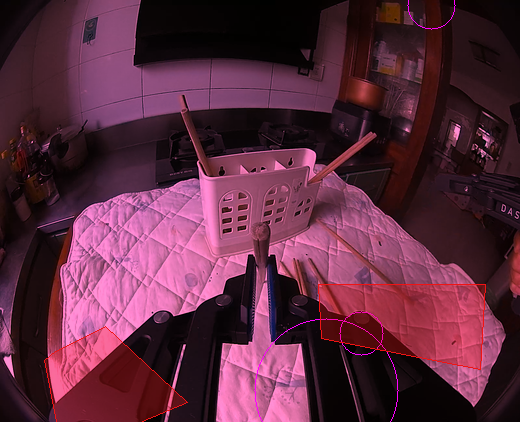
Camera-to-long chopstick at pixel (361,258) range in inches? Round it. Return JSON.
{"answer_in": 13}
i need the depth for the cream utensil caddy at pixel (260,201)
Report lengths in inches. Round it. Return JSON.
{"answer_in": 11}
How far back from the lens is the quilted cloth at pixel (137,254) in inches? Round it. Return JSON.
{"answer_in": 11}
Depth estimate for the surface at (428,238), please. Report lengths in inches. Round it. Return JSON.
{"answer_in": 58}
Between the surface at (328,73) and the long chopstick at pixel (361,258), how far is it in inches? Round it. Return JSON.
{"answer_in": 48}
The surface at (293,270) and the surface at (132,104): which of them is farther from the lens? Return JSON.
{"answer": "surface at (132,104)"}
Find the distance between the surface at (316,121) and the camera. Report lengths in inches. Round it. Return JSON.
{"answer_in": 46}
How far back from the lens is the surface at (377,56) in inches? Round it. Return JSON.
{"answer_in": 32}
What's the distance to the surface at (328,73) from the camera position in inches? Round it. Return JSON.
{"answer_in": 40}
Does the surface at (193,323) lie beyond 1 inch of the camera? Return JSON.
{"answer": true}
